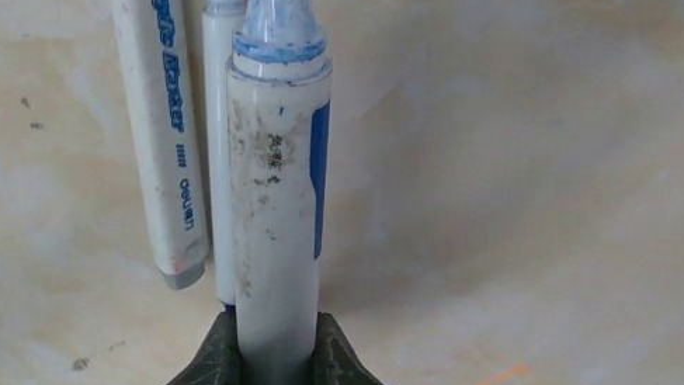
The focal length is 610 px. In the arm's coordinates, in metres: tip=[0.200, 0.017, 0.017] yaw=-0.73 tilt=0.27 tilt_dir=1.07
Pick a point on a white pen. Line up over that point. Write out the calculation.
White pen: pixel (156, 79)
Going straight down, the gripper lands at: (283, 321)
Offset right in the picture ≈ -0.024 m
Offset up in the picture ≈ 0.061 m
Picture right, in the arm's axes = (cos(yaw), sin(yaw)) = (cos(-0.73), sin(-0.73)) = (0.745, -0.667)
Picture up, in the arm's axes = (-sin(yaw), cos(yaw)) = (0.667, 0.745)
Move = offset right × picture right + offset up × picture up = -0.024 × (0.745, -0.667) + 0.061 × (0.667, 0.745) = (0.023, 0.061) m
Goal = tip + move = (0.200, 0.017) + (0.023, 0.061) = (0.223, 0.078) m
Length of the move = √(0.023² + 0.061²) = 0.065 m
Lined up already (within 0.02 m)? 0.065 ≥ 0.02, so no
